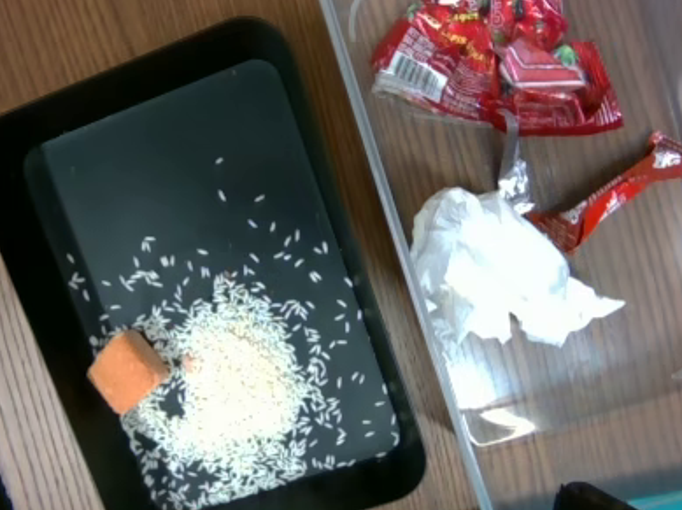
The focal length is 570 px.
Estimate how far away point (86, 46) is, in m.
0.330
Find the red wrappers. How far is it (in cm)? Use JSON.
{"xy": [490, 49], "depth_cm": 29.2}
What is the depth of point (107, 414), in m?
0.352
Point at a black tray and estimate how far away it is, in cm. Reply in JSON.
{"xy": [53, 144], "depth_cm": 33.8}
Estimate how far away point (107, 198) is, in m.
0.340
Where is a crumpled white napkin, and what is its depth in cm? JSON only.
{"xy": [502, 286], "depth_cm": 27.9}
